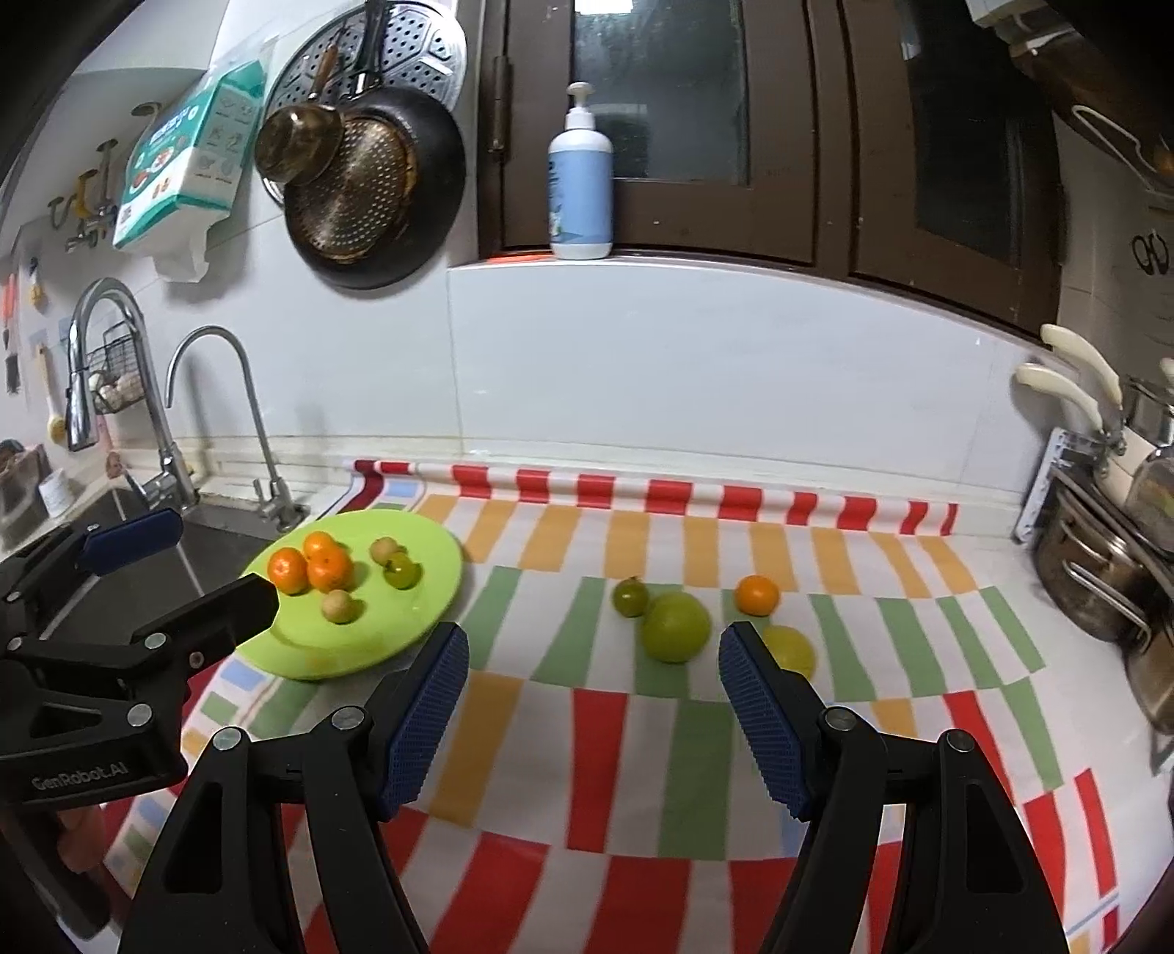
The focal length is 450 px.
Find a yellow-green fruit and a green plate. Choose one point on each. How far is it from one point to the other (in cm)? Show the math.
Yellow-green fruit: pixel (674, 627), depth: about 27.9 cm
Green plate: pixel (299, 647), depth: about 27.8 cm
Difference across the image: about 27.6 cm
Depth difference = 27.9 - 27.8 = 0.1 cm
Distance = sqrt(difference across the image^2 + depth difference^2) = sqrt(27.6^2 + 0.1^2) = 27.6 cm
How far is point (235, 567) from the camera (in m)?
0.398
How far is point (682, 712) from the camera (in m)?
0.262
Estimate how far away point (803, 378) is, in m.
0.394
